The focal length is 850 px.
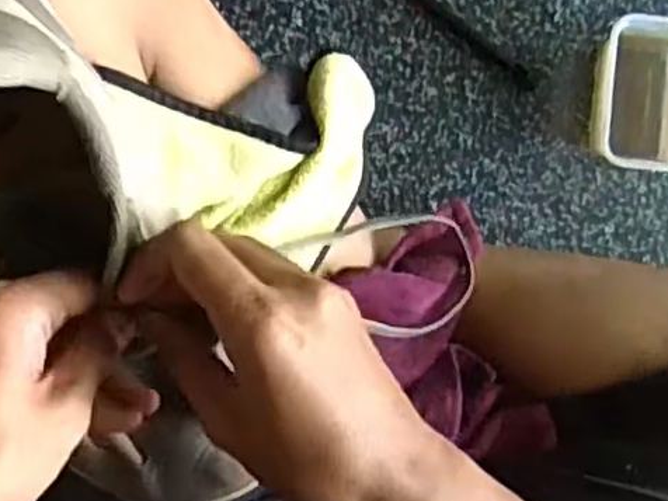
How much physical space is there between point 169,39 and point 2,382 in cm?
18.7

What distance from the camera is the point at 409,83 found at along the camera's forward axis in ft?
2.109

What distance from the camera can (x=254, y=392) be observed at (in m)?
0.320

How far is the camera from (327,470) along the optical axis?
1.038 feet

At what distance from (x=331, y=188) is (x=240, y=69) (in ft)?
0.257

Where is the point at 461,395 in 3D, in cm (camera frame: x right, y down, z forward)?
(7.8, 8.9, 51.7)

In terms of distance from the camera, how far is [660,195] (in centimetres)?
66.3

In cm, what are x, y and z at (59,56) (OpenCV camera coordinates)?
(-9.4, -6.6, 30.0)

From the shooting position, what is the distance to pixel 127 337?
0.378m

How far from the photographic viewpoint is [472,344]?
0.538 m

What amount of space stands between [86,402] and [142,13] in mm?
183

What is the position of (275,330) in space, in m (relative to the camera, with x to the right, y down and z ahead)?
(-0.021, 0.029, 0.310)

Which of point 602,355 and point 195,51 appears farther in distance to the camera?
point 602,355

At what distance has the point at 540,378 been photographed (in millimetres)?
530

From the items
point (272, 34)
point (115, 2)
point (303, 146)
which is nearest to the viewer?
point (115, 2)

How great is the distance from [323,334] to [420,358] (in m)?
0.214

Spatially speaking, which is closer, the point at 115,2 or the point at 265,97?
the point at 115,2

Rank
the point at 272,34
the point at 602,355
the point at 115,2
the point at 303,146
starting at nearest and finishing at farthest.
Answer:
1. the point at 115,2
2. the point at 303,146
3. the point at 602,355
4. the point at 272,34

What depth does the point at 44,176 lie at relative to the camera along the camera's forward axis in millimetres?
362

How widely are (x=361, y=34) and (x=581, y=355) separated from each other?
286 millimetres

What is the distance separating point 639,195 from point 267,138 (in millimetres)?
361

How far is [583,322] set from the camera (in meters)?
0.520
